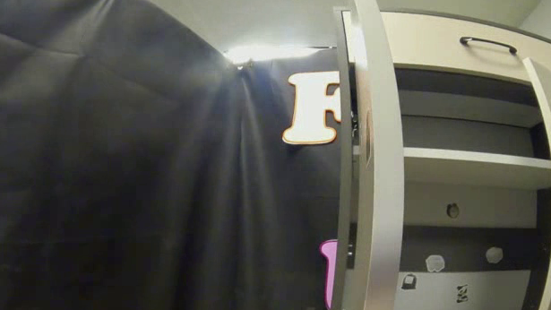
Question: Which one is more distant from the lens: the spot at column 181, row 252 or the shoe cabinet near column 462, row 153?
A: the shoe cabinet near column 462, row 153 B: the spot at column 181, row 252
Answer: B: the spot at column 181, row 252

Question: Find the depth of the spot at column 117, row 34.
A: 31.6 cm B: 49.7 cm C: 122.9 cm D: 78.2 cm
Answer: B: 49.7 cm

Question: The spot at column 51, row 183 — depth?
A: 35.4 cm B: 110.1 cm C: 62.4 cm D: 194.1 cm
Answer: A: 35.4 cm

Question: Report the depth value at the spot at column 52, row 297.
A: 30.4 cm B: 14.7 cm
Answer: A: 30.4 cm

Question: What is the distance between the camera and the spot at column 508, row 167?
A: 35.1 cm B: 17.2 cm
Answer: A: 35.1 cm

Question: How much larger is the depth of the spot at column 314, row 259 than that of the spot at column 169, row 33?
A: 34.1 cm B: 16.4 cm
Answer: B: 16.4 cm

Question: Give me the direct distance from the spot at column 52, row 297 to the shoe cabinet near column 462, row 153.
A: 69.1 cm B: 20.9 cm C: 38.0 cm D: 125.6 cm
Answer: A: 69.1 cm

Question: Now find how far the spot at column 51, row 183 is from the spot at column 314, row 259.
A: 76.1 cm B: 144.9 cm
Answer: A: 76.1 cm

